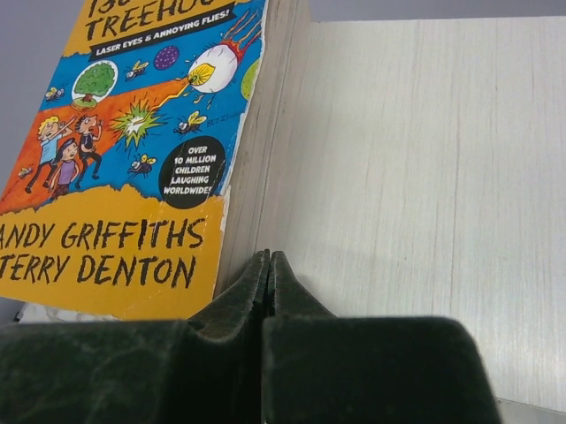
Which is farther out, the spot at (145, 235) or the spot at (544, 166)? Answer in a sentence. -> The spot at (544, 166) lies farther out.
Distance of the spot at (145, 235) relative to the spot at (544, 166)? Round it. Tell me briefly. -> Looks like 18 centimetres.
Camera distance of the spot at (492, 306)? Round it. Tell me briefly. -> 15 centimetres.
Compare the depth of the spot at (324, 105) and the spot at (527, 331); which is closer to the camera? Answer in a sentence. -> That's the spot at (527, 331).
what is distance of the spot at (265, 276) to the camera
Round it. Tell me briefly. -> Estimated at 11 centimetres.
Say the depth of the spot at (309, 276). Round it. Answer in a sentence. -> It's about 17 centimetres away.
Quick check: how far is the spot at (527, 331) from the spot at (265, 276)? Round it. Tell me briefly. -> approx 11 centimetres
